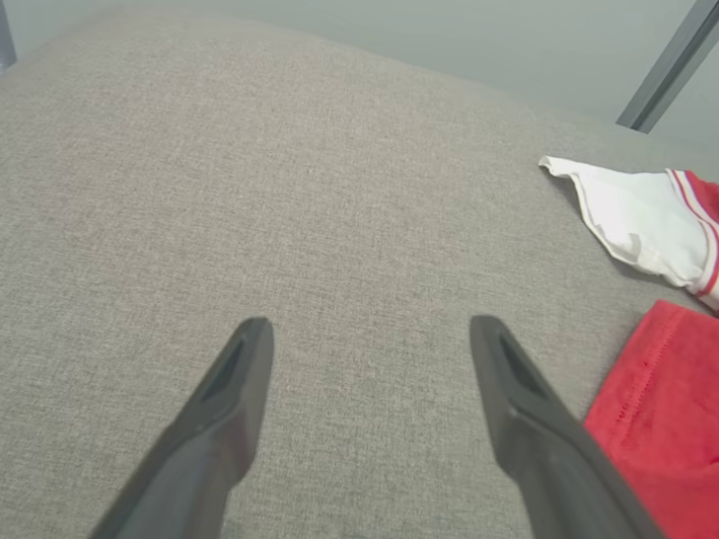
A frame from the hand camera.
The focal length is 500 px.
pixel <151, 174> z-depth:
272 millimetres
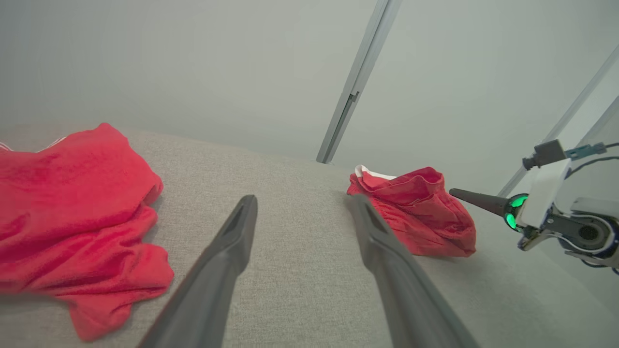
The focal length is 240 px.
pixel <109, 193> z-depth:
211 millimetres
